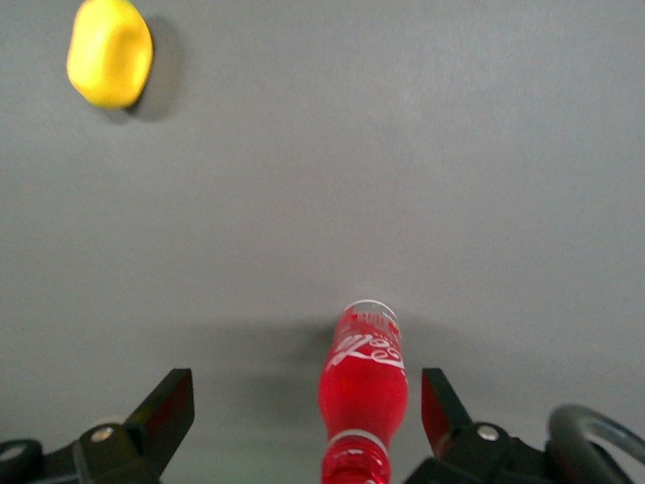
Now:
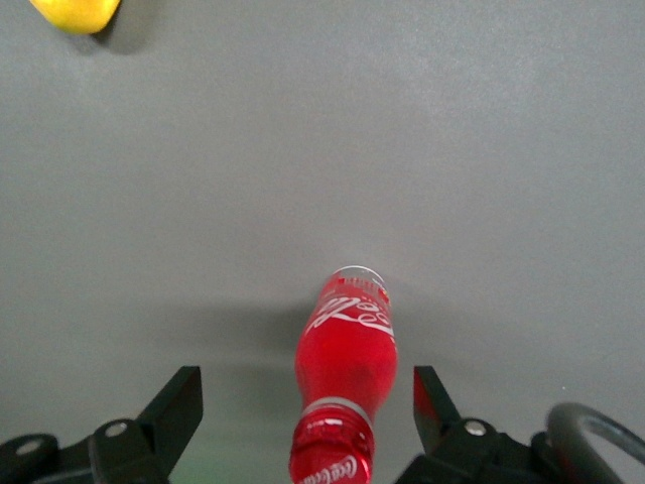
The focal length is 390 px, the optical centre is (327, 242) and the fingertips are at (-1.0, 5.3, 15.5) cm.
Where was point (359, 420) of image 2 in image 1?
[376, 448]
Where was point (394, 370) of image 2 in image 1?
[405, 401]
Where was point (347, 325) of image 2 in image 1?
[362, 362]
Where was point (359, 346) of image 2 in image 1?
[373, 381]
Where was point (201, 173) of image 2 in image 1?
[220, 221]
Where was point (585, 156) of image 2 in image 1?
[571, 191]
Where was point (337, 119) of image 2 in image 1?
[342, 169]
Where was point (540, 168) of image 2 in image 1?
[532, 204]
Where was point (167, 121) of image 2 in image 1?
[190, 177]
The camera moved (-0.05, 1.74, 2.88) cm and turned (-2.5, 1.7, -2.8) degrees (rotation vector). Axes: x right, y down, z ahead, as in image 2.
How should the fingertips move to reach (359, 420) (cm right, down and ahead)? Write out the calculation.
Same point in image 1: (376, 448)
Lens distortion: small, but the parallax is too slight for a reliable depth
Estimated depth ≈ 11.5 cm
Right of the camera = (x - centre x) * depth / focal length = (359 - 327) * 11.5 / 390 = 0.9 cm
Down from the camera = (y - centre y) * depth / focal length = (420 - 242) * 11.5 / 390 = 5.2 cm
Offset = (right, down, depth) - fingertips = (0.9, 5.2, 11.5) - (-1.0, 5.3, 15.5) = (1.9, -0.1, -4.0) cm
Between the fingers? maybe
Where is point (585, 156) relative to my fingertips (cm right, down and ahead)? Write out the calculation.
Same point in image 1: (571, 191)
Lens distortion: small
Corrected for the turn = (571, 191) rotated by (2.5, -1.7, 2.8) degrees = (559, 186)
Parallax in y = 186 - 156 = 30 px
Pixels from centre = 186 - 242 = -56 px
Depth = (focal length * move down - pixels from centre * move ahead) / parallax = (390 * 1.74 - (-56) * 2.88) / 30 = (678.6 - (-161.28)) / 30 = 839.88 / 30 = 28.0 cm
Right of the camera ≈ 18.8 cm
Down from the camera ≈ -6.3 cm
Offset = (right, down, depth) - fingertips = (18.8, -6.3, 28.0) - (-1.0, 5.3, 15.5) = (19.8, -11.6, 12.5) cm
Between the fingers? no
